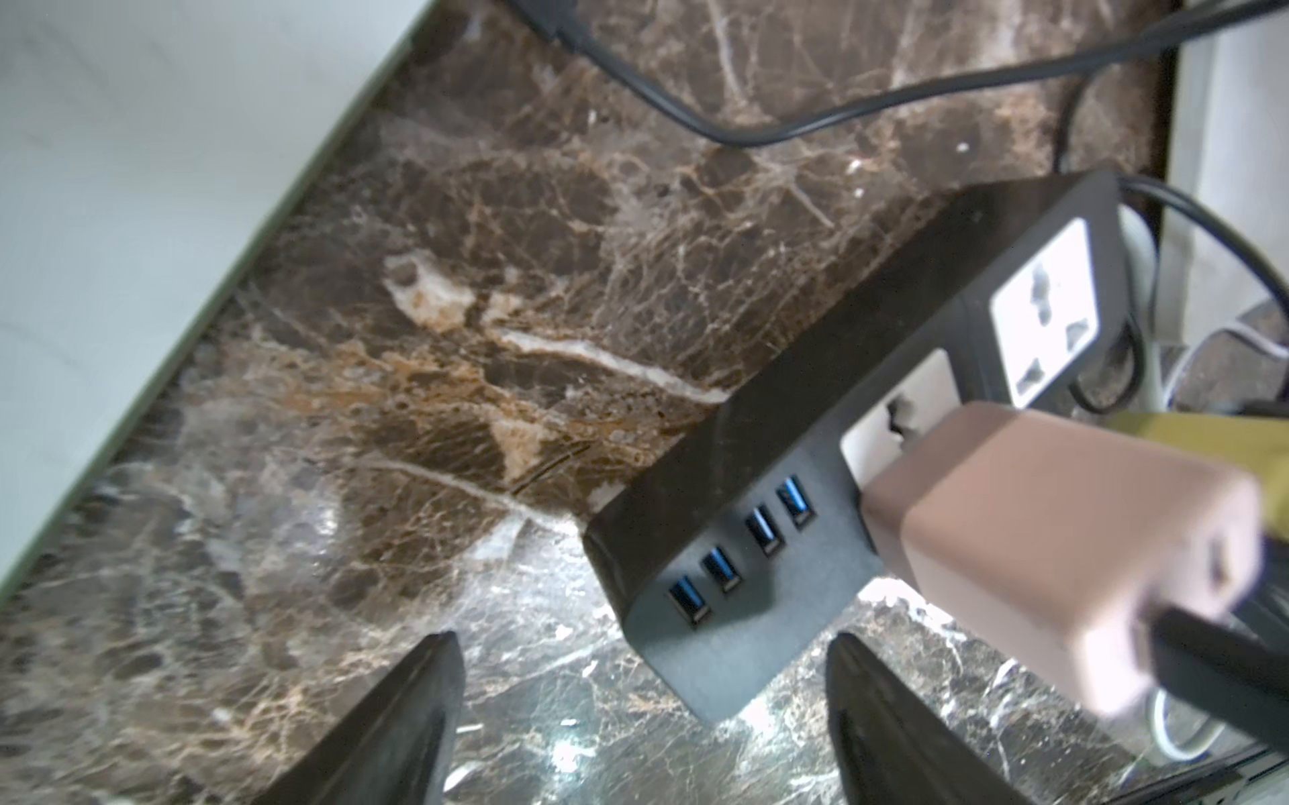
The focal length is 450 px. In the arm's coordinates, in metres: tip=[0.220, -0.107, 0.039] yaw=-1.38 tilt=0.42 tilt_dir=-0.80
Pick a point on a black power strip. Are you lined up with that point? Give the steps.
Black power strip: at (732, 555)
Where the gripper would land: (638, 656)
Error right in the picture ~ 0.021 m
Error up in the picture ~ 0.019 m
Picture right, in the arm's axes = (cos(yaw), sin(yaw)) = (cos(-1.38), sin(-1.38)) = (0.190, -0.982)
Picture up, in the arm's axes = (-sin(yaw), cos(yaw)) = (0.982, 0.190)
Move = error right * picture right + error up * picture up = 0.021 * (0.190, -0.982) + 0.019 * (0.982, 0.190) = (0.023, -0.017) m
New position = tip + move = (0.220, -0.107) + (0.023, -0.017) = (0.243, -0.124) m
Length of the move = sqrt(0.023**2 + (-0.017)**2) = 0.029 m
Lined up (within 0.02 m)? 0.029 >= 0.02, so no
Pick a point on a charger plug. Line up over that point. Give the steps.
Charger plug: at (1058, 526)
Where the gripper would land: (638, 656)
Error right in the picture ~ 0.063 m
Error up in the picture ~ 0.035 m
Picture right, in the arm's axes = (cos(yaw), sin(yaw)) = (cos(-1.38), sin(-1.38)) = (0.190, -0.982)
Picture up, in the arm's axes = (-sin(yaw), cos(yaw)) = (0.982, 0.190)
Move = error right * picture right + error up * picture up = 0.063 * (0.190, -0.982) + 0.035 * (0.982, 0.190) = (0.046, -0.055) m
New position = tip + move = (0.220, -0.107) + (0.046, -0.055) = (0.266, -0.162) m
Length of the move = sqrt(0.046**2 + (-0.055)**2) = 0.072 m
Lined up to begin with (within 0.02 m)? 0.072 >= 0.02, so no
